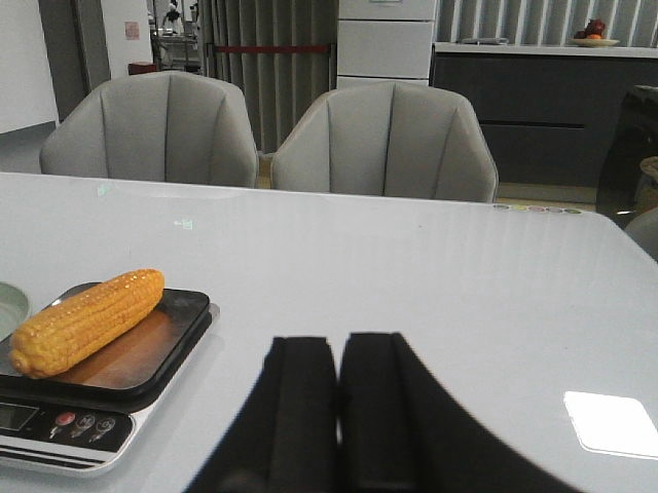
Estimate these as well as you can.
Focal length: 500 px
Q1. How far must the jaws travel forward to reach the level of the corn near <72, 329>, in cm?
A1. Roughly 21.5 centimetres.

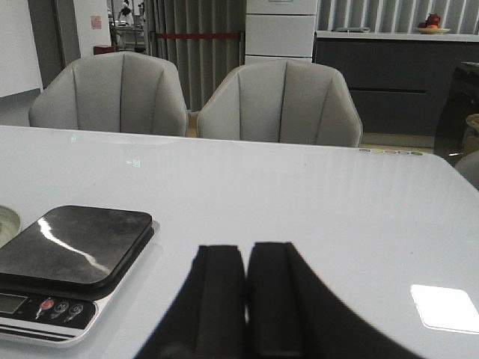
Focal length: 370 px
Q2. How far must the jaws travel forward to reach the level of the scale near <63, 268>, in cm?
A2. Roughly 21.3 centimetres.

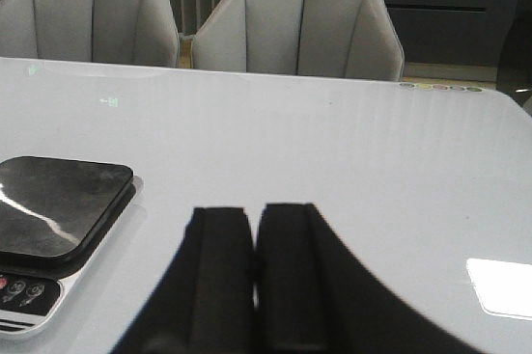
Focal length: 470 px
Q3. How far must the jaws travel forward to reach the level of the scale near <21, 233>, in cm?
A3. Roughly 21.7 centimetres.

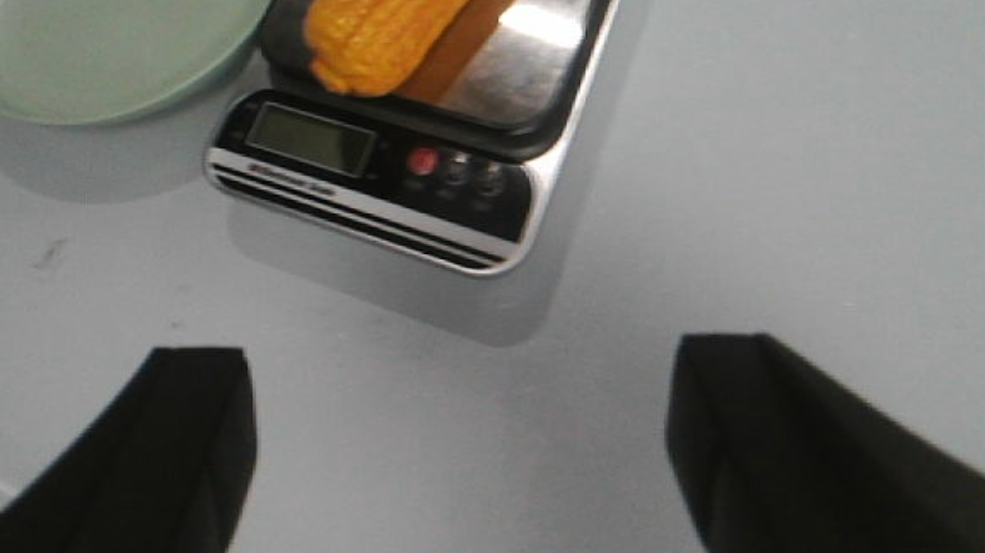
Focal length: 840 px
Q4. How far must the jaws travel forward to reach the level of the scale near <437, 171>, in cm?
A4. Roughly 21.6 centimetres.

